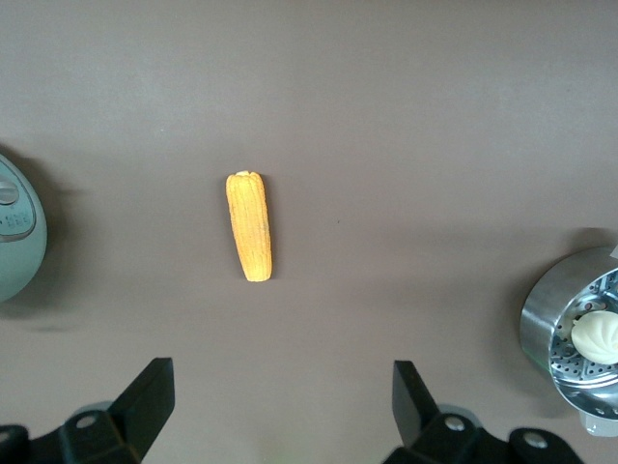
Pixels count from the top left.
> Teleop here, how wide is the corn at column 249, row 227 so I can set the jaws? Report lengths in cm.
5.1
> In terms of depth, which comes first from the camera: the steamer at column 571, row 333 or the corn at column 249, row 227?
corn
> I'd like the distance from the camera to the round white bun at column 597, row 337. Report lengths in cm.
54.0
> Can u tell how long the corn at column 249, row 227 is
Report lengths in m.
0.153
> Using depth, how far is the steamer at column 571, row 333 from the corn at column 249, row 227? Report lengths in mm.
519
